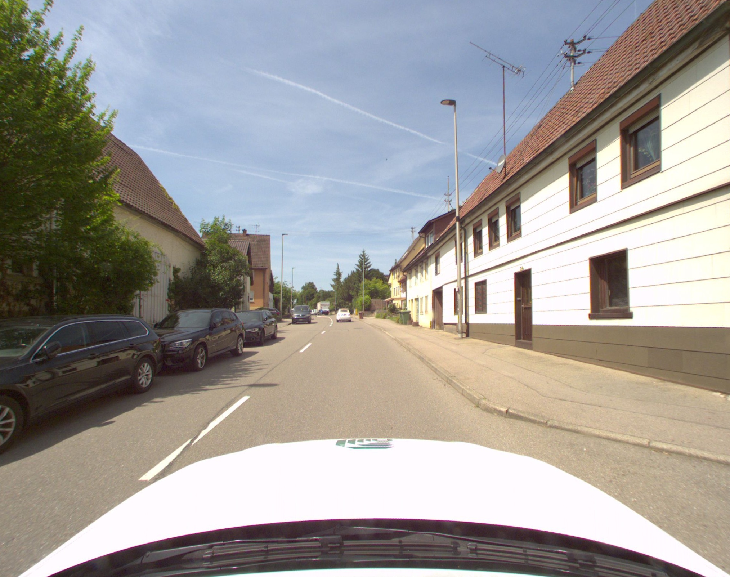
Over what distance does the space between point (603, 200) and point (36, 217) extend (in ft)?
35.9

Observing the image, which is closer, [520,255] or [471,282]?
[520,255]

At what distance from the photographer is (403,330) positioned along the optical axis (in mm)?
21304

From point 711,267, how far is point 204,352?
1003cm

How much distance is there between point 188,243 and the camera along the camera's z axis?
1994 cm

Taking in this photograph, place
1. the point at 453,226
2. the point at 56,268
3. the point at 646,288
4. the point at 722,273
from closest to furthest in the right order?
the point at 722,273, the point at 646,288, the point at 56,268, the point at 453,226

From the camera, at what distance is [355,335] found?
61.5 feet

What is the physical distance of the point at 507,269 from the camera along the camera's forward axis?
11454 mm

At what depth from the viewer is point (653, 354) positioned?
6049 millimetres

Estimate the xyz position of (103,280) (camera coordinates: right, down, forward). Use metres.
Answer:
(-7.91, -0.21, 10.45)

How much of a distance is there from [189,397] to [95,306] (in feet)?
20.8

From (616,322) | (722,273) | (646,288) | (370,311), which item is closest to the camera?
(722,273)

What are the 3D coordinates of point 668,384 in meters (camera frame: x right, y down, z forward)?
(4.81, 1.50, 5.55)

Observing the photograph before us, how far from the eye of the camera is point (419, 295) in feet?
84.1

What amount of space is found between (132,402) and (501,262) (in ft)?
35.9

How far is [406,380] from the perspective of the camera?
24.1 feet

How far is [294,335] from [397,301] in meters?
31.4

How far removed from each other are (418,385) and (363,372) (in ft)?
5.58

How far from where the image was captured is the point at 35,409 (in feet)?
13.0

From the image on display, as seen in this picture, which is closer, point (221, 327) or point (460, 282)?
point (221, 327)

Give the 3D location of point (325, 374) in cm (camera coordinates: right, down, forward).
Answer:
(-93, 198, 801)

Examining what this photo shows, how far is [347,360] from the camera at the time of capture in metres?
9.89
